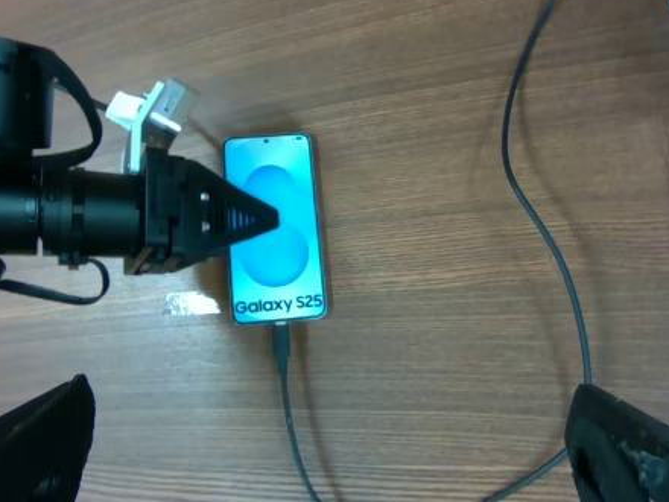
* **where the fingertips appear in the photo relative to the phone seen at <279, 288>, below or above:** below
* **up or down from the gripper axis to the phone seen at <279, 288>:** down
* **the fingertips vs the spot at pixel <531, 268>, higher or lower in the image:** lower
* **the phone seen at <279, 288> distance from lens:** 361 mm
